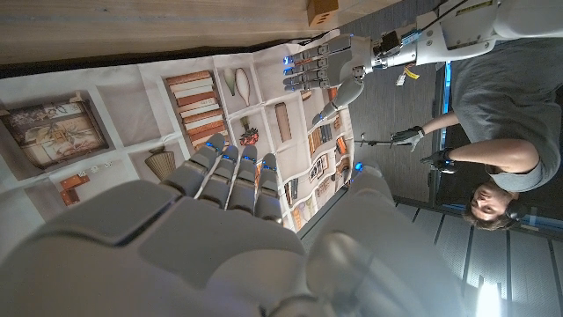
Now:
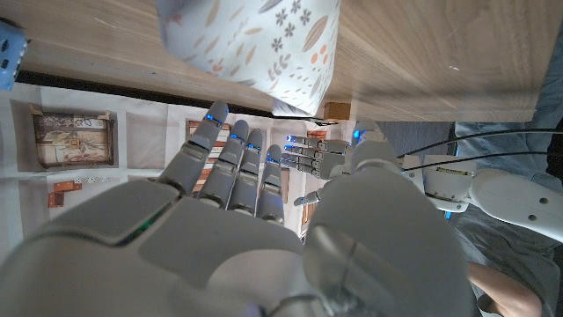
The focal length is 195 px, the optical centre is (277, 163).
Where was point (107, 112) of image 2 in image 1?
[77, 92]
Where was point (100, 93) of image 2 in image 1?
[59, 72]
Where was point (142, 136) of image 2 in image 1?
[125, 109]
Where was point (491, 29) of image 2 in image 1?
out of view
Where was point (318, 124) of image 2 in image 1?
[302, 44]
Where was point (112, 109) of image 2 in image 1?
[80, 87]
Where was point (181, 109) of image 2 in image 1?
[153, 67]
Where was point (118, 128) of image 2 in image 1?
[96, 106]
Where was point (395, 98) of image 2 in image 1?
out of view
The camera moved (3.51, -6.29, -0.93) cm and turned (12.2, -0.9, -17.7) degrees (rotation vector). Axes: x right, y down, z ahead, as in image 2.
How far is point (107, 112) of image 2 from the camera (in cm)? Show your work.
In image 1: (77, 92)
Lens distortion: small
Without the rotation = (77, 92) rotated by (-12.2, 0.9, 17.7) degrees = (121, 86)
Parallax in y = 86 - 112 = -26 px
Pixels from centre = 86 - 163 = -77 px
Depth = (focal length * move down - pixels from centre * move ahead) / parallax = (195 * (-6.29) - (-77) * (-0.93)) / (-26) = (-1226.55 - 71.61) / (-26) = -1298.16 / (-26) = 49.9 cm
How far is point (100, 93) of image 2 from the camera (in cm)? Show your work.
In image 1: (59, 72)
Lens distortion: small, but non-square pixels can throw off triangulation
Depth ≈ 48.6 cm
